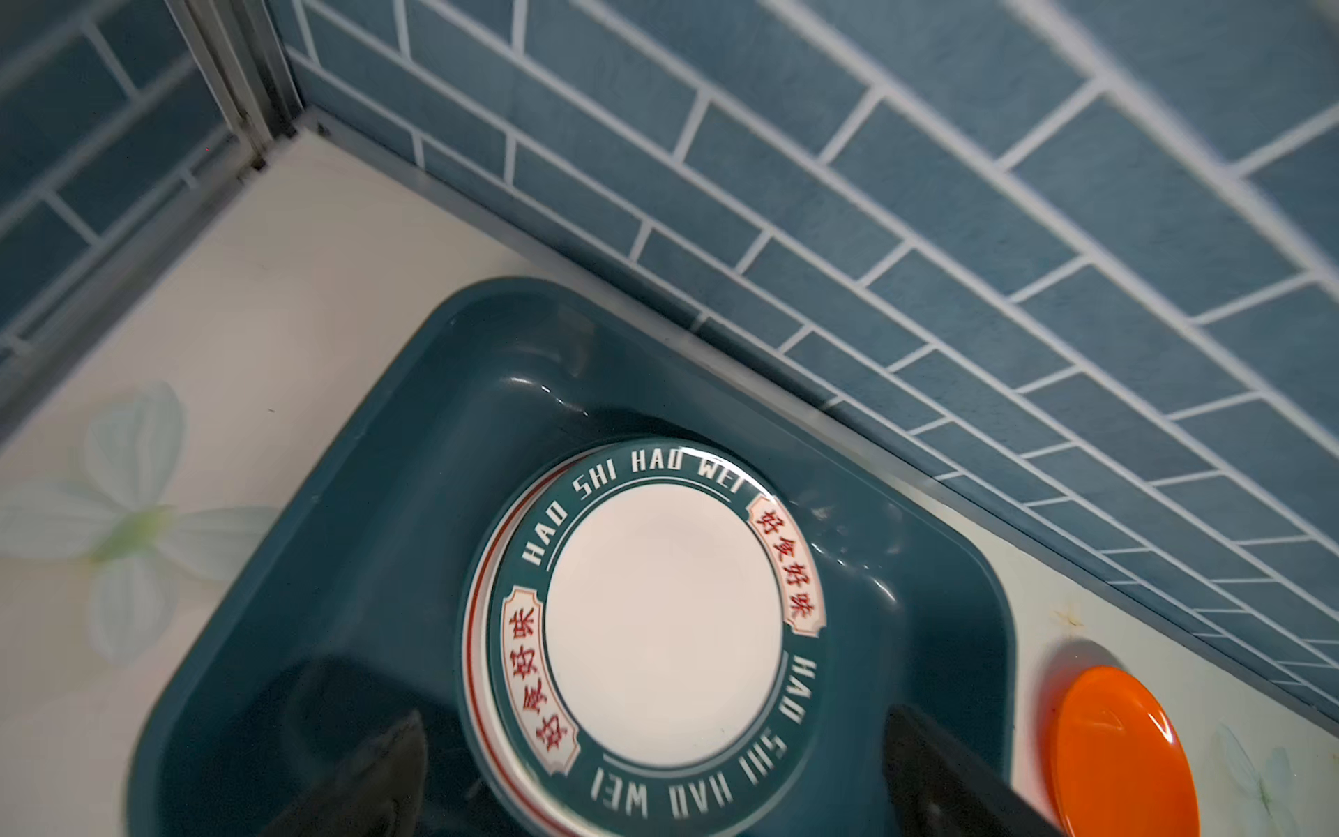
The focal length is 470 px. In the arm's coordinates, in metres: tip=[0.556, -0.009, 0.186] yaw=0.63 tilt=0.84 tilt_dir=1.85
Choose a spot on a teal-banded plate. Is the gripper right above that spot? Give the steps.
Teal-banded plate: pixel (644, 612)
Going straight down, the gripper lands at: (537, 667)
Offset right in the picture: about 0.056 m
Offset up in the picture: about 0.023 m
Picture right, in the arm's axes = (cos(yaw), sin(yaw)) = (cos(0.63), sin(0.63)) = (0.808, 0.589)
Picture up, in the arm's axes = (-sin(yaw), cos(yaw)) = (-0.589, 0.808)
Move = offset right * picture right + offset up * picture up = 0.056 * (0.808, 0.589) + 0.023 * (-0.589, 0.808) = (0.032, 0.052) m
New position = tip + move = (0.556, -0.009) + (0.032, 0.052) = (0.588, 0.043) m
Length of the move = sqrt(0.032^2 + 0.052^2) = 0.061 m
Lined up (within 0.02 m)? 0.061 >= 0.02, so no
